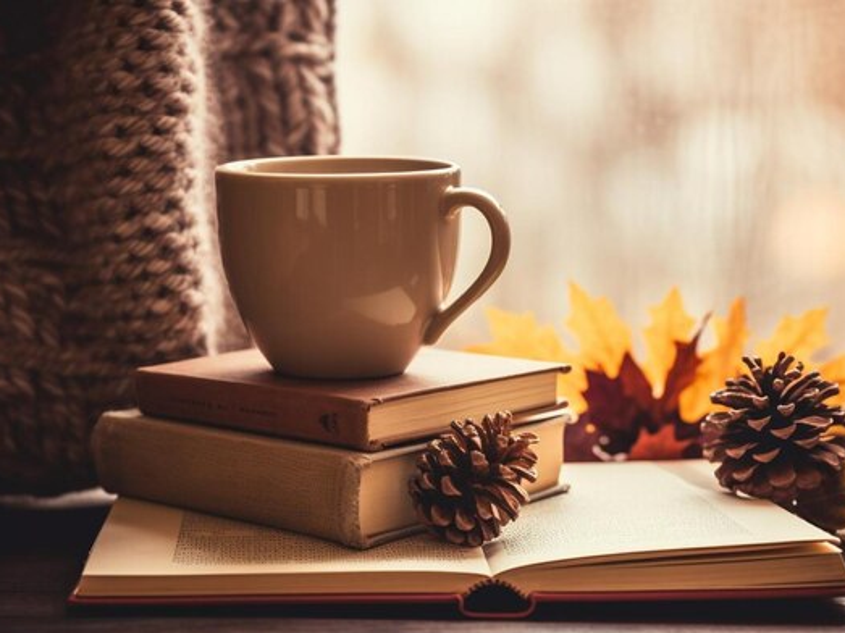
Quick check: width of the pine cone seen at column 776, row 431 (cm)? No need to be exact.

approx. 6 centimeters

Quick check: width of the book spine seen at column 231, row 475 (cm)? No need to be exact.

approx. 3 centimeters

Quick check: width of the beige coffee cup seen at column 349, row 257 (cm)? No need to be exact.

approx. 12 centimeters

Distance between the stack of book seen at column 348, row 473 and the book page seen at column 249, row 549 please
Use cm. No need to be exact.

approx. 5 centimeters

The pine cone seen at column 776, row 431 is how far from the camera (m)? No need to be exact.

approx. 0.80 meters

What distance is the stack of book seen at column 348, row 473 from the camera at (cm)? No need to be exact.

approx. 75 centimeters

